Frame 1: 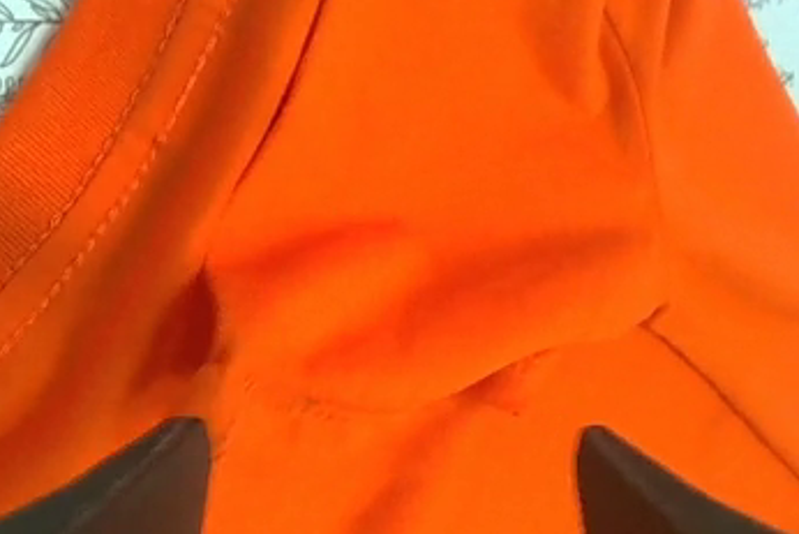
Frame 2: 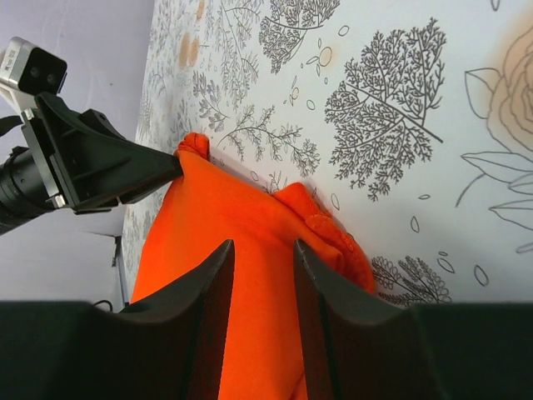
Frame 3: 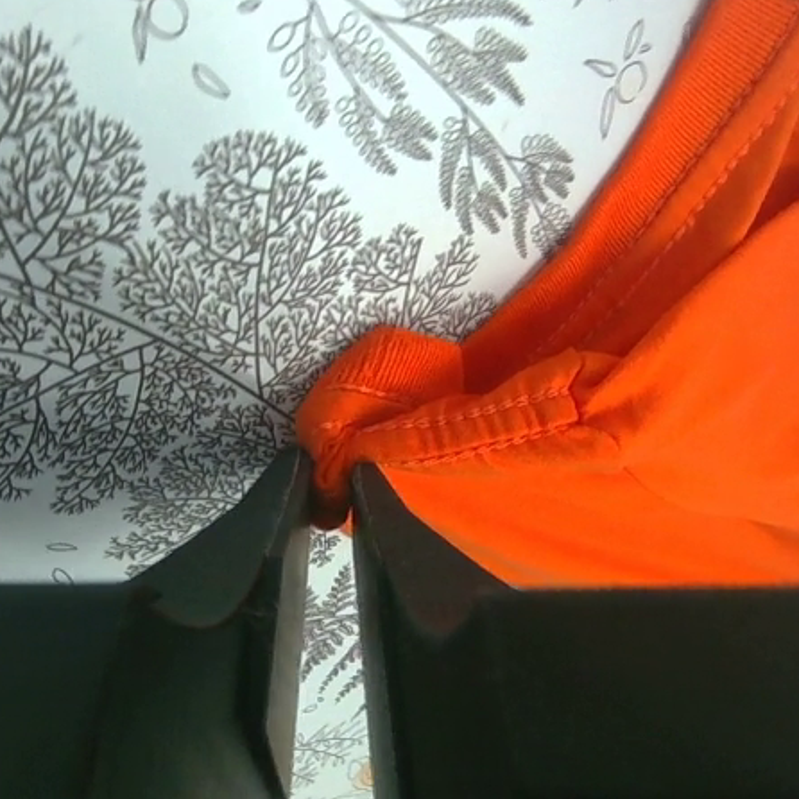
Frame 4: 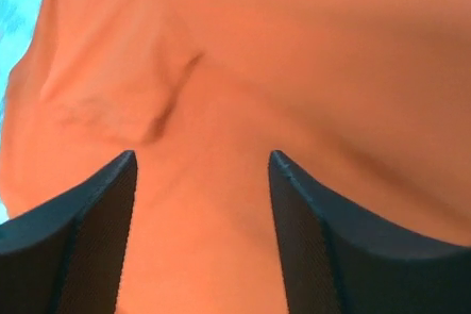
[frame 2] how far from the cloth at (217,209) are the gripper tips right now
6.9 centimetres
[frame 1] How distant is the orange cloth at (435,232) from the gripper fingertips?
9.3 centimetres
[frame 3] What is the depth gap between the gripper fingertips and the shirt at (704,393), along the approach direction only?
3.6 centimetres
